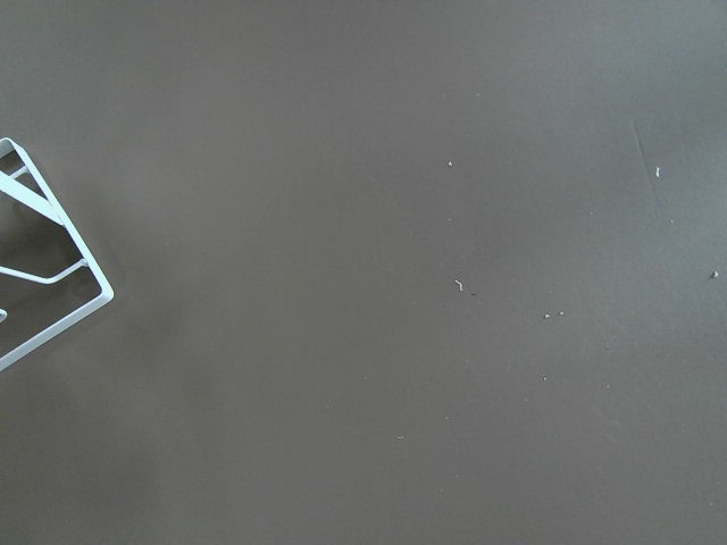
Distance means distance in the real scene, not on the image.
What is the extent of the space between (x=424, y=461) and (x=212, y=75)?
0.974ft

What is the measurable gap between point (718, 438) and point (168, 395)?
34.7cm

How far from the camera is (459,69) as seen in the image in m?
0.381

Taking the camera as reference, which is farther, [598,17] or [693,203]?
[598,17]

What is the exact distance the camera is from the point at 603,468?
328 mm

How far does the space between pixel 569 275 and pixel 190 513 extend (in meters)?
0.282

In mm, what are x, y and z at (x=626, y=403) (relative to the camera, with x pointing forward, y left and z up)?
(336, -167, -82)

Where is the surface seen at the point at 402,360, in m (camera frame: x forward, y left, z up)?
(0.337, -0.025, -0.054)

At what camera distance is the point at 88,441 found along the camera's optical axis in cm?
32.0

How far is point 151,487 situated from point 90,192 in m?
0.194

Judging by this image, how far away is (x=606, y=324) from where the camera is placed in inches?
13.64

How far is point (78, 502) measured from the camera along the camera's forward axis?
0.313 m

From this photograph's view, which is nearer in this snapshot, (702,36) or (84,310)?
(84,310)

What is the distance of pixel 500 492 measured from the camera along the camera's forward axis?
0.323m

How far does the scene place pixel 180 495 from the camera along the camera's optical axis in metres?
0.316

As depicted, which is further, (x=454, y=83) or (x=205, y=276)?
(x=454, y=83)

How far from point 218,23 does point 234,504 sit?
327mm

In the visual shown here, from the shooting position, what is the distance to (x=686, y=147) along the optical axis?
375 millimetres

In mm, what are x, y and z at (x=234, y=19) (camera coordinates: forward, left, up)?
(382, 94, 185)

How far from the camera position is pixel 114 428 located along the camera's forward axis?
1.057 ft

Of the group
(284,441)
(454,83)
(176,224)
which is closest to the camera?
(284,441)

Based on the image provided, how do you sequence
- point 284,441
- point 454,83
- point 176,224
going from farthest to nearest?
point 454,83 → point 176,224 → point 284,441

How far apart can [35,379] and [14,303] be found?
0.051 metres
